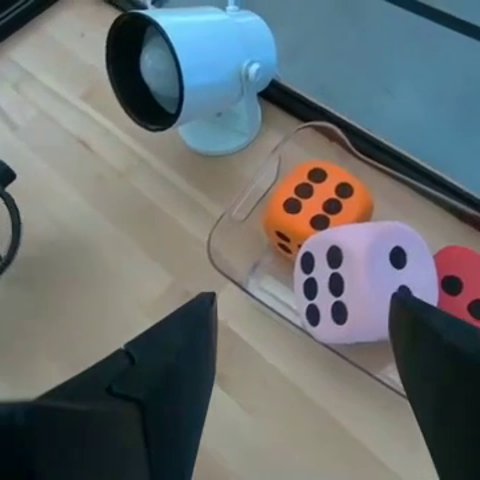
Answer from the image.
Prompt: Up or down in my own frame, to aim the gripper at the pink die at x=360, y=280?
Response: down

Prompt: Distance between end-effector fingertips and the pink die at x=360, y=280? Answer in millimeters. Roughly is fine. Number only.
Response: 186

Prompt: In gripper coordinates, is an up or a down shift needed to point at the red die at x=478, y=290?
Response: down

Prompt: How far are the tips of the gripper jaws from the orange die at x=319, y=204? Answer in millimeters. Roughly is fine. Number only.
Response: 284

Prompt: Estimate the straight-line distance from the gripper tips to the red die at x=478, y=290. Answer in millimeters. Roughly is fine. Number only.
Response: 285

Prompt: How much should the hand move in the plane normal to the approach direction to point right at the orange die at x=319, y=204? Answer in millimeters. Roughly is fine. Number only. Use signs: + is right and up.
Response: 34, -50

